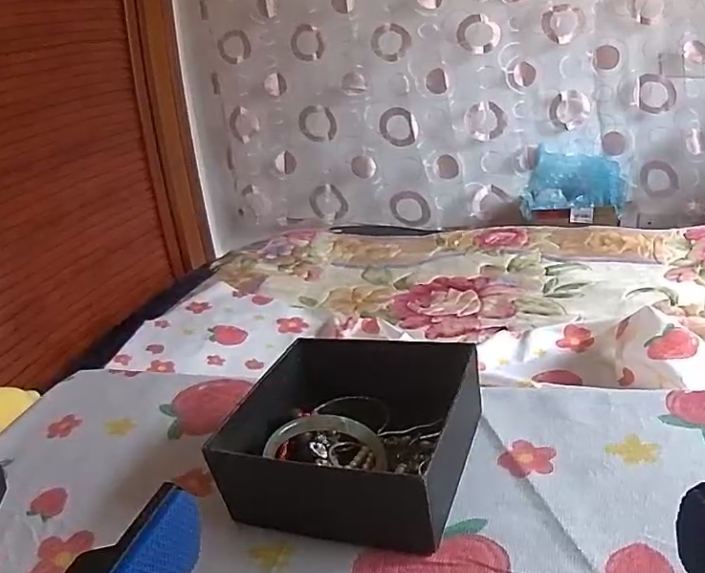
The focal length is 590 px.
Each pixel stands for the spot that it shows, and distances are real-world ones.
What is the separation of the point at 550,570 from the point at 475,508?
0.061 m

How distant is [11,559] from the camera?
1.031 feet

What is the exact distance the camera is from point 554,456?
1.077 ft

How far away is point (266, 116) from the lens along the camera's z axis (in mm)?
2268

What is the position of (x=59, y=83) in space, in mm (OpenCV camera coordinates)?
(-625, -426, 1081)

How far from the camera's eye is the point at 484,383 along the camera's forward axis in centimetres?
85.1

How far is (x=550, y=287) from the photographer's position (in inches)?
46.31

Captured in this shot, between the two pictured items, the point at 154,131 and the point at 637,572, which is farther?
the point at 154,131

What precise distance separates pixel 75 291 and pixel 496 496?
107.5 centimetres

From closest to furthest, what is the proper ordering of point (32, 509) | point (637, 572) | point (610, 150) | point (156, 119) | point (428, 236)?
point (637, 572)
point (32, 509)
point (156, 119)
point (428, 236)
point (610, 150)

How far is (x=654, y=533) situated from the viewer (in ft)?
0.835

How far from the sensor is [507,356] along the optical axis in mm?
937

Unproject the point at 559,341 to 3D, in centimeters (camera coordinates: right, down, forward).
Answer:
(35.0, 9.3, 95.9)

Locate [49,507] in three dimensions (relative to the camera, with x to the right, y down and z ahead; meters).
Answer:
(-0.222, 0.150, 0.360)

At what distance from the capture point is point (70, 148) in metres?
1.127

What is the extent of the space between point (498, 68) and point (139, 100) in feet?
4.058

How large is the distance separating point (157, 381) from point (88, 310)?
77.8 cm

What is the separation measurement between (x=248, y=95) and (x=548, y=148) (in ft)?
3.865

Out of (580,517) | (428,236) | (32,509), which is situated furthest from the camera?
(428,236)

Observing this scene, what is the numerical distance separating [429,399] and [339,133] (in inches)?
76.79

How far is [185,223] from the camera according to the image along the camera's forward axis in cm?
150.0

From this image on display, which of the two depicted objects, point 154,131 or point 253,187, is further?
point 253,187

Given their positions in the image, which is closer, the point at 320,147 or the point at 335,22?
the point at 335,22
